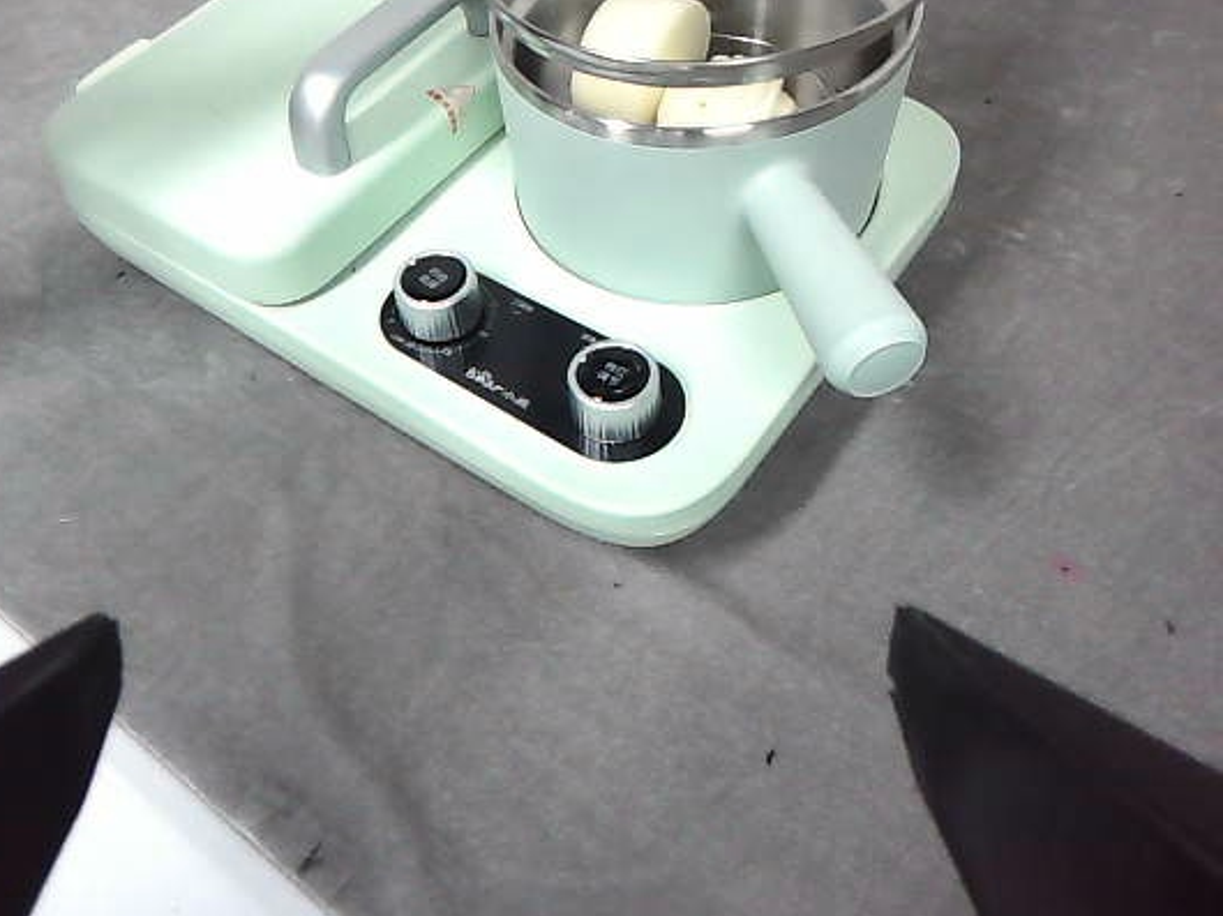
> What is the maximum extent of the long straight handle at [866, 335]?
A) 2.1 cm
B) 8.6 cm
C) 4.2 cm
B
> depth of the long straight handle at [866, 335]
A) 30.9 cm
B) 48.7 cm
A
